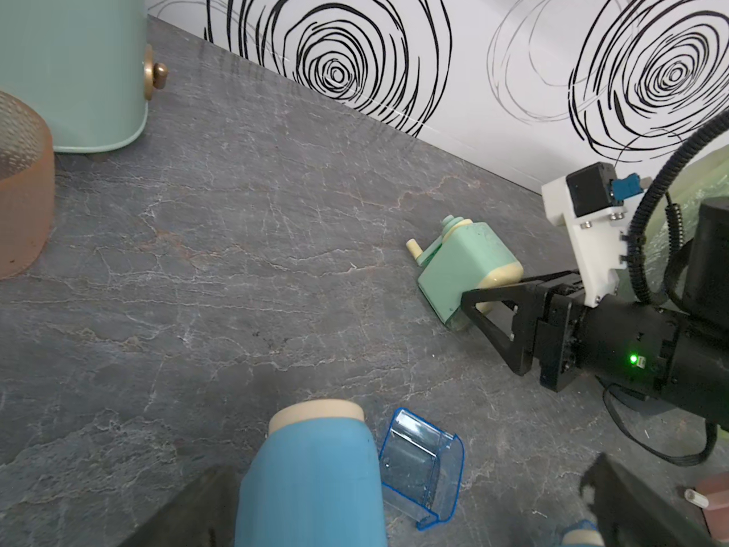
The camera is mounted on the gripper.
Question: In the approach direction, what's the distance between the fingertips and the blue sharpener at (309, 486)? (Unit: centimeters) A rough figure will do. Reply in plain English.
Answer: In the gripper's forward direction, the gap from the tips to the blue sharpener at (309, 486) measures 4 centimeters.

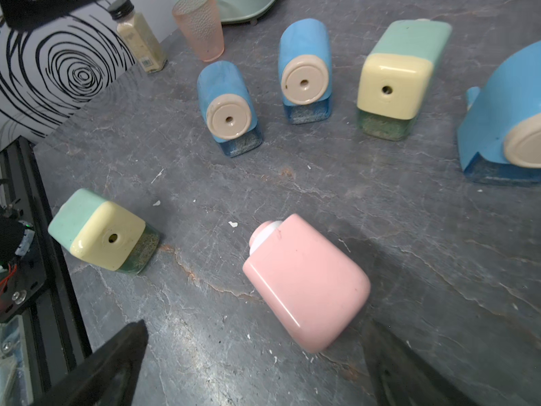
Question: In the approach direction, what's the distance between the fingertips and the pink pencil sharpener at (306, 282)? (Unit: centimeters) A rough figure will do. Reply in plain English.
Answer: In the gripper's forward direction, the gap from the tips to the pink pencil sharpener at (306, 282) measures 4 centimeters.

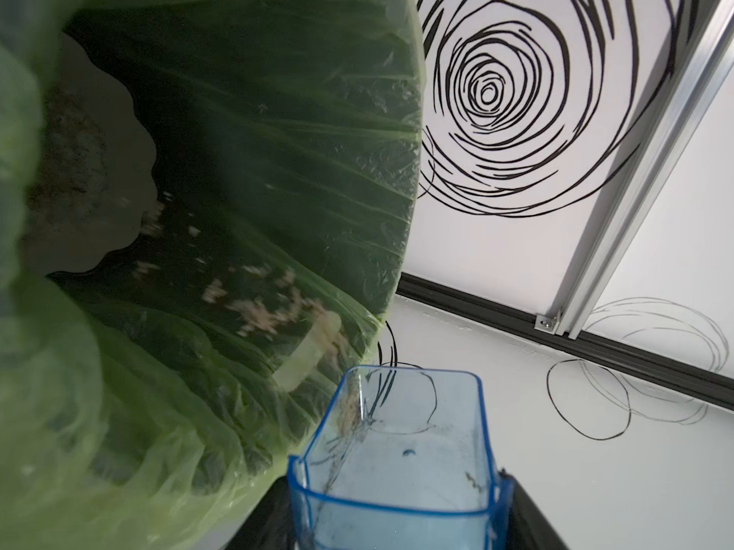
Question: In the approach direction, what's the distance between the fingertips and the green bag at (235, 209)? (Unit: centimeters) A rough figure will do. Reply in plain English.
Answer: In the gripper's forward direction, the gap from the tips to the green bag at (235, 209) measures 19 centimeters.

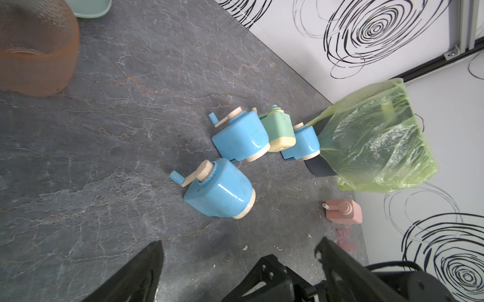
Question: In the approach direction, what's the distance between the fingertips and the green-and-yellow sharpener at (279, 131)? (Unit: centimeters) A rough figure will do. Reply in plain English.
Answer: In the gripper's forward direction, the gap from the tips to the green-and-yellow sharpener at (279, 131) measures 24 centimeters.

